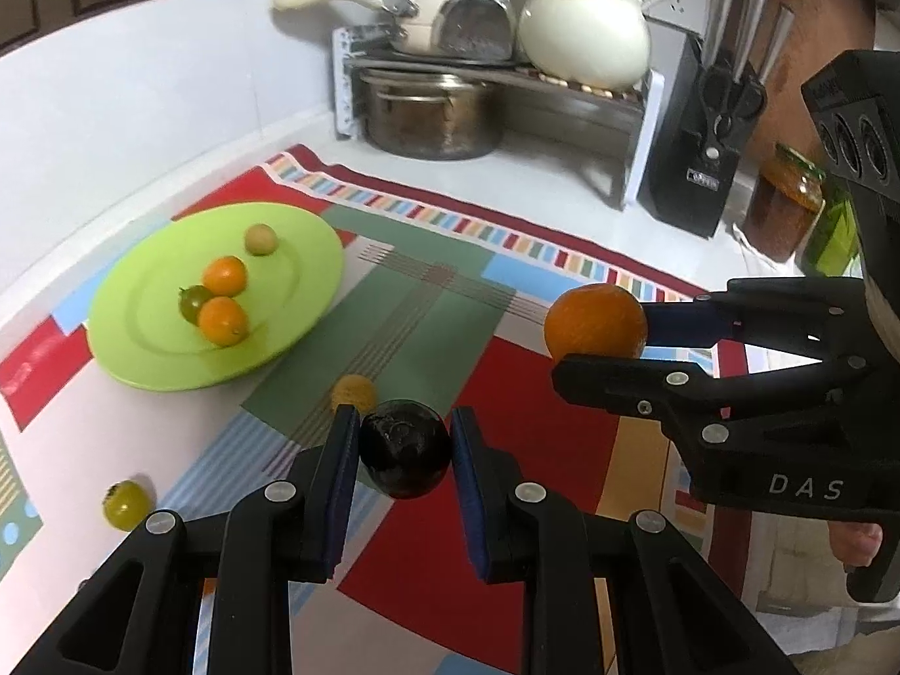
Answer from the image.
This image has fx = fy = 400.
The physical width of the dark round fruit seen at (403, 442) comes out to 2.6cm.
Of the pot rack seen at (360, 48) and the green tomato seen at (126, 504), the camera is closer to the green tomato.
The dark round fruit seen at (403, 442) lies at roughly 10.9cm from the camera.
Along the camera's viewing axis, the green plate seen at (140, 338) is 25.5cm out.
